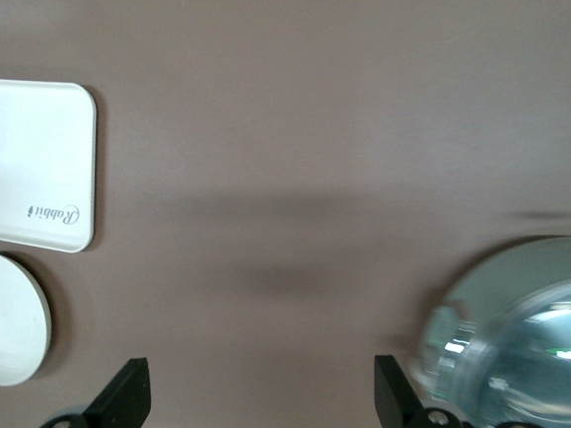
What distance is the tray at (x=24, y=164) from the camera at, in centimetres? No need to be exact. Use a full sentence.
Measured from the camera, the tray at (x=24, y=164) is 53 cm away.
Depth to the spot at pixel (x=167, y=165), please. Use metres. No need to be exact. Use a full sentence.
The depth of the spot at pixel (x=167, y=165) is 0.48 m.
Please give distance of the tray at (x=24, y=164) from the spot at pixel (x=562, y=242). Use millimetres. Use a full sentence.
Between the tray at (x=24, y=164) and the spot at pixel (x=562, y=242), the distance is 650 mm.
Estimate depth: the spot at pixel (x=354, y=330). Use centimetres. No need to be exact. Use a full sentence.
The z-distance from the camera to the spot at pixel (x=354, y=330) is 43 cm.
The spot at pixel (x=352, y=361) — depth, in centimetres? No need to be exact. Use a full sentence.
From the viewpoint of this photo, the spot at pixel (x=352, y=361) is 44 cm away.
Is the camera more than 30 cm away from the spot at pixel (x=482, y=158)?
yes
